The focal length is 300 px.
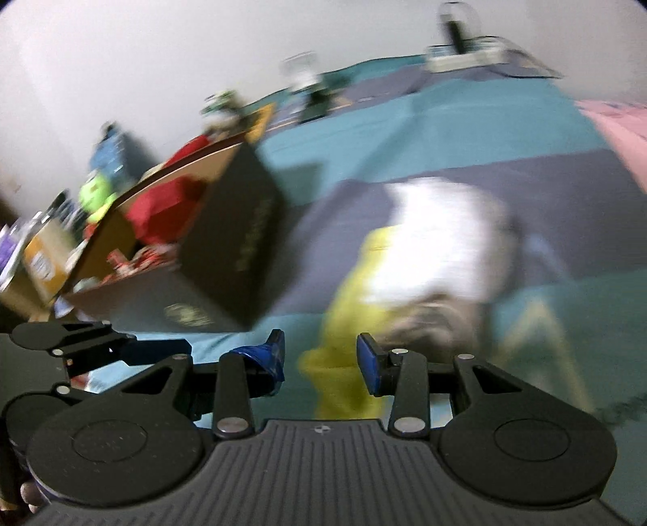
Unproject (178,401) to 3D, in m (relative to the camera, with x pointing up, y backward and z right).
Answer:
(-0.036, -0.069, -0.039)

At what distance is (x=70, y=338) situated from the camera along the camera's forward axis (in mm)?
139

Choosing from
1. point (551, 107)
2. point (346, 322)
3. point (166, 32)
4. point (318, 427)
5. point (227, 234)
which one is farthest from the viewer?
point (166, 32)

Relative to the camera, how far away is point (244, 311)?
0.266m

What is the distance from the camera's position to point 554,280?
0.178m

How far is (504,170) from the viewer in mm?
262

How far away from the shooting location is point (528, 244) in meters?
0.205

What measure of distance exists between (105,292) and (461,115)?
48.1 centimetres

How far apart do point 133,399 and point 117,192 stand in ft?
2.889

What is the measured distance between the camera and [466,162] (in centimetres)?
29.0

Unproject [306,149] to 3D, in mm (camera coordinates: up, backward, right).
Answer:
(181, -447, -28)

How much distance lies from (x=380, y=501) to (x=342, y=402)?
144mm

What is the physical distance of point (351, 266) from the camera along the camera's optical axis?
268 mm

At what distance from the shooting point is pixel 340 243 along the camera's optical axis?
0.292 meters

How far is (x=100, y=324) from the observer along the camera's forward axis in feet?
0.574

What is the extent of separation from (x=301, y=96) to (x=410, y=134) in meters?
0.387

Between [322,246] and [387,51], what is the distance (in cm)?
50.8

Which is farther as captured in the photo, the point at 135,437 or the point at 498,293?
the point at 498,293

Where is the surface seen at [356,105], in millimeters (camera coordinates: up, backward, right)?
(290, -490, 58)

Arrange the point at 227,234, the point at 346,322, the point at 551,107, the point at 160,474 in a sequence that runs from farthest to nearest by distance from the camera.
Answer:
the point at 551,107
the point at 227,234
the point at 346,322
the point at 160,474

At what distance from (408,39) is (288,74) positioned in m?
0.266

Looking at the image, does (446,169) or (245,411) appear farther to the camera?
(446,169)
